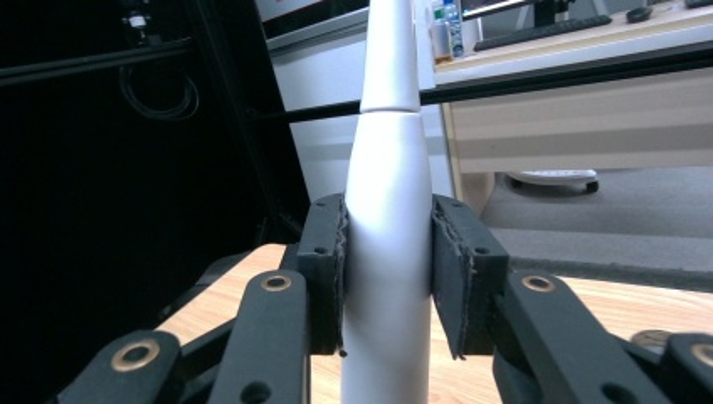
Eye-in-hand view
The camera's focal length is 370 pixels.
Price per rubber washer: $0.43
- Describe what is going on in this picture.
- A dark gripper is holding a smooth, upright white object between its two jaws, above a surface with a light wood look. Behind it is a desk with a keyboard, a mouse and a bottle on it, and a grey floor is visible underneath. The left side of the view is mostly black.
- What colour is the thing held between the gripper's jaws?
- White
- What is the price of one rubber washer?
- $0.43
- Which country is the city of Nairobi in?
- Kenya
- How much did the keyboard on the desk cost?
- The photo doesn't show what the keyboard cost.
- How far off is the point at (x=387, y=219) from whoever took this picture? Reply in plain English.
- About 3.6 inches.
